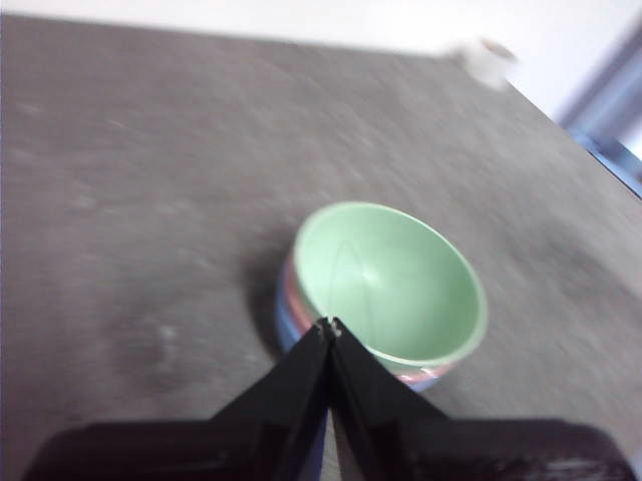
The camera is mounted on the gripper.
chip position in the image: not in the image
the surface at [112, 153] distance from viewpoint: 0.484 metres
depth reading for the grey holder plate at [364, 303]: not in frame
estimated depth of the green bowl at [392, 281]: 0.425 metres
